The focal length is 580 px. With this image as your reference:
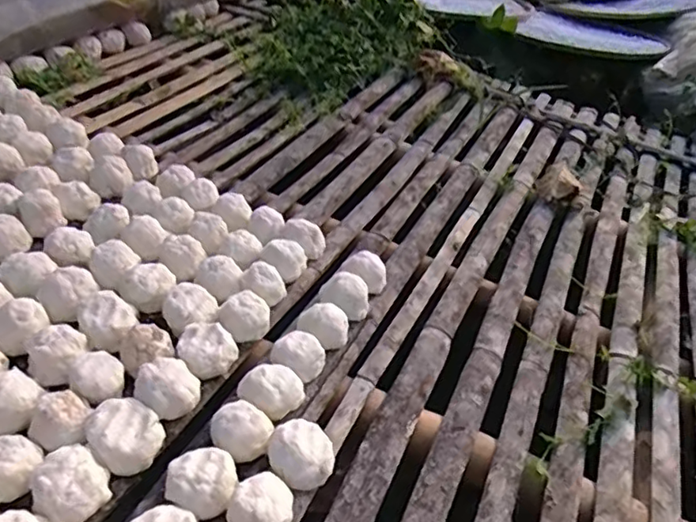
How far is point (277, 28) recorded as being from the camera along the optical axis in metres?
1.642

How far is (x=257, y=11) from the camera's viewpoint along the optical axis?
1949 millimetres

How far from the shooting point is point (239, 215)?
0.992 meters

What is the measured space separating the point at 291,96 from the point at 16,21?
61.2cm

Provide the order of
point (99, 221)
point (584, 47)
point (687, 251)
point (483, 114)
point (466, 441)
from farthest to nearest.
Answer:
point (584, 47) → point (483, 114) → point (687, 251) → point (99, 221) → point (466, 441)

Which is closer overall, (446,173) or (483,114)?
(446,173)

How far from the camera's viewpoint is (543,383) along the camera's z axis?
86.6 centimetres

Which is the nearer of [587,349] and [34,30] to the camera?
[587,349]

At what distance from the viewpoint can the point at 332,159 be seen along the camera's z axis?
126.5cm

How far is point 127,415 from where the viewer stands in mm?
669

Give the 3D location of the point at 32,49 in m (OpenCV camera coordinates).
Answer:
(-0.684, -0.459, 1.265)

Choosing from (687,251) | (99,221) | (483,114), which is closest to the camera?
(99,221)

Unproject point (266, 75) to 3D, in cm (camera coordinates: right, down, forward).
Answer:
(-20.6, -47.1, 148.0)

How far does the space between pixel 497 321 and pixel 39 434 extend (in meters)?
0.666

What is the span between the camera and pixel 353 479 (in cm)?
70.0

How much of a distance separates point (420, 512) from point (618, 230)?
0.795 metres

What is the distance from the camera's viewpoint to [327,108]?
1430mm

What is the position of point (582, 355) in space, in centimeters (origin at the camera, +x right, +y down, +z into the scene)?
(37.3, 15.0, 92.8)

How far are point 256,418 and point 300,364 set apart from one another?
10.6cm

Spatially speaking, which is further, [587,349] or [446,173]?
[446,173]

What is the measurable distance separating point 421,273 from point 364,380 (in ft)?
0.918

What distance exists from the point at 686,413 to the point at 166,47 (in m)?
1.471

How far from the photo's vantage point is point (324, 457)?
673 mm
